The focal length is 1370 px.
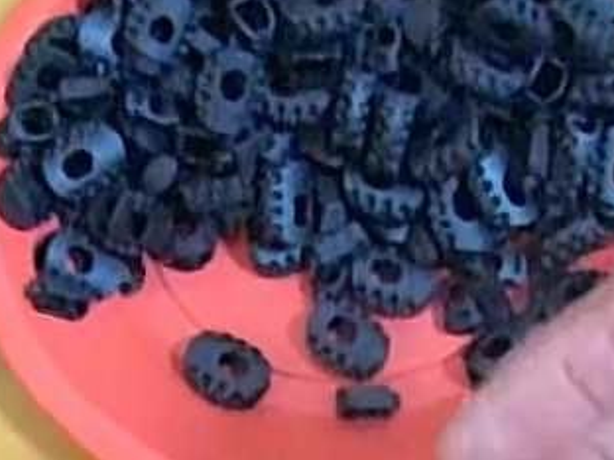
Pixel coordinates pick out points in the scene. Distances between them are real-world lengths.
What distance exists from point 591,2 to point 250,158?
97 mm

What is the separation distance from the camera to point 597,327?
0.215 metres

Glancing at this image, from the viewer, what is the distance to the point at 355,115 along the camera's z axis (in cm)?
35.2

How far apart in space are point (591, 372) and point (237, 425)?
0.145 meters

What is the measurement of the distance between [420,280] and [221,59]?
7.6 centimetres

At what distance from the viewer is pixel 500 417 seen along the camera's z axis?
0.724 feet

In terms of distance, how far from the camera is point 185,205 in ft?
1.175

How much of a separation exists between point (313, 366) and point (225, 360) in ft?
0.076

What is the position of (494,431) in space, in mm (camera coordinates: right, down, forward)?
(30, 32, 221)

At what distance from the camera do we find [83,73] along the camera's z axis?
0.352 m

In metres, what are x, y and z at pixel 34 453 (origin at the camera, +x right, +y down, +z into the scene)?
(-0.070, 0.058, 0.353)

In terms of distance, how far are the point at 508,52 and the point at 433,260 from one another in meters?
0.057

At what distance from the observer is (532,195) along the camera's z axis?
0.350 m

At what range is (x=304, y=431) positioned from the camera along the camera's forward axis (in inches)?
13.69

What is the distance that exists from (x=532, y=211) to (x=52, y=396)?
128 mm

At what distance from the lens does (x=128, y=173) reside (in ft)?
1.157

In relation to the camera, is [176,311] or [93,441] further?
[176,311]

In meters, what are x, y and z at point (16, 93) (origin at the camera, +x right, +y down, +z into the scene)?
(-0.077, -0.036, 0.361)

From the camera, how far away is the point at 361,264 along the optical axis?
357 mm
